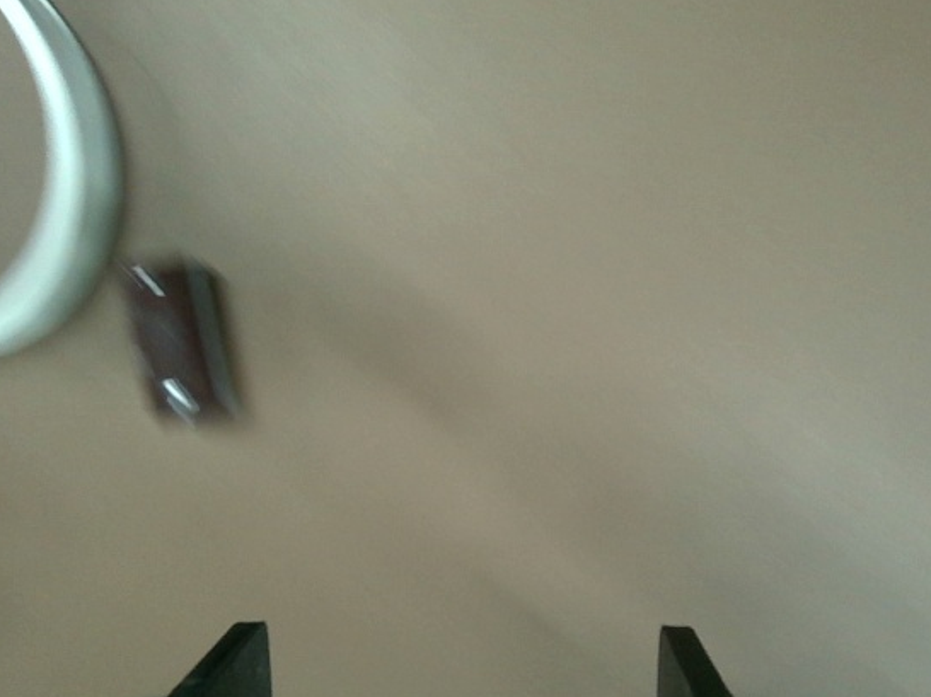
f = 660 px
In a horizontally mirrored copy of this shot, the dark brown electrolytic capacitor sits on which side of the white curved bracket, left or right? left
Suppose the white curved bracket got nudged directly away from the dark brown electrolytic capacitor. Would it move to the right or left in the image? left
